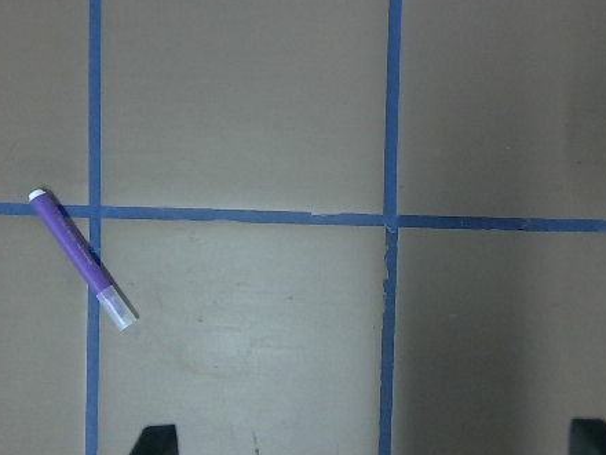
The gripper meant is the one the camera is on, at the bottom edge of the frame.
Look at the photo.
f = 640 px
How far is the purple pen near [64, 230] beyond where the jaws currently end, along the gripper axis? Give it in centimeters. No need to be exact.

36 cm.

Say whether the arm needs to shift left or right to align with the purple pen near [64, 230].

Left.

